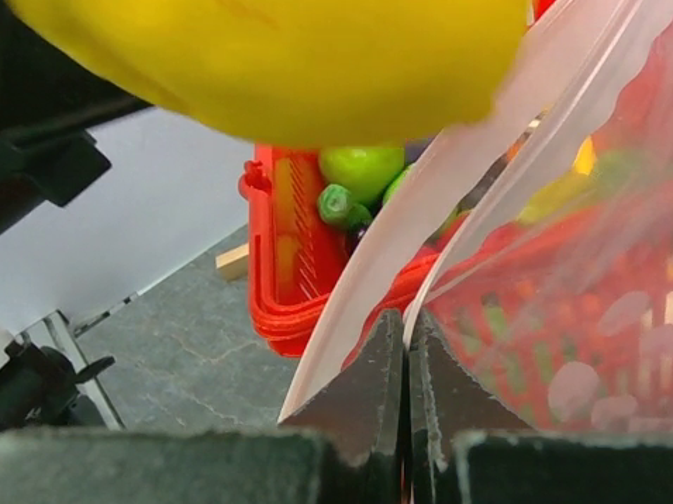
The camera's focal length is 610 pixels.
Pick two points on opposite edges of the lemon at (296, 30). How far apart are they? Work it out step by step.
Real span ≈ 5.8 cm
Opposite edges: (35, 30), (523, 30)
Span in the image = 523 − 35 = 488 px
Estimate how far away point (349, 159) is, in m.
0.528
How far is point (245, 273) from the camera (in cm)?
73.2
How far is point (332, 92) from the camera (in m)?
0.069
